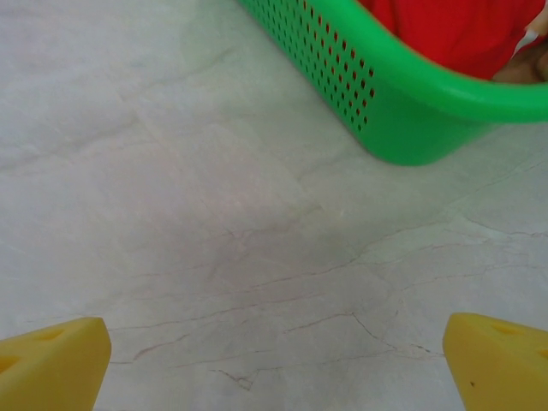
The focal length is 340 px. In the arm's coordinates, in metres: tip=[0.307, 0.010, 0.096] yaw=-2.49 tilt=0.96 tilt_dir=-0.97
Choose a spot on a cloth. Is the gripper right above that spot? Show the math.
Cloth: pixel (471, 36)
Where the gripper would land: (264, 358)
Error right in the image ≈ 0.105 m
Error up in the image ≈ 0.145 m
Image right, in the arm's axes = (cos(yaw), sin(yaw)) = (cos(-2.49), sin(-2.49)) = (-0.795, -0.606)
Image up, in the arm's axes = (-sin(yaw), cos(yaw)) = (0.606, -0.795)
Move = error right × image right + error up × image up = 0.105 × (-0.795, -0.606) + 0.145 × (0.606, -0.795) = (0.004, -0.179) m
Target = tip + move = (0.307, 0.010) + (0.004, -0.179) = (0.311, -0.169) m
Length of the move = √(0.004² + (-0.179)²) = 0.179 m
Lined up (within 0.02 m)? 0.179 ≥ 0.02, so no
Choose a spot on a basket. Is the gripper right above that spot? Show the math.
Basket: pixel (409, 109)
Where the gripper would land: (264, 358)
Error right in the image ≈ 0.067 m
Error up in the image ≈ 0.105 m
Image right, in the arm's axes = (cos(yaw), sin(yaw)) = (cos(-2.49), sin(-2.49)) = (-0.795, -0.606)
Image up, in the arm's axes = (-sin(yaw), cos(yaw)) = (0.606, -0.795)
Move = error right × image right + error up × image up = 0.067 × (-0.795, -0.606) + 0.105 × (0.606, -0.795) = (0.010, -0.124) m
Target = tip + move = (0.307, 0.010) + (0.010, -0.124) = (0.317, -0.114) m
Length of the move = √(0.010² + (-0.124)²) = 0.124 m
Lined up (within 0.02 m)? 0.124 ≥ 0.02, so no
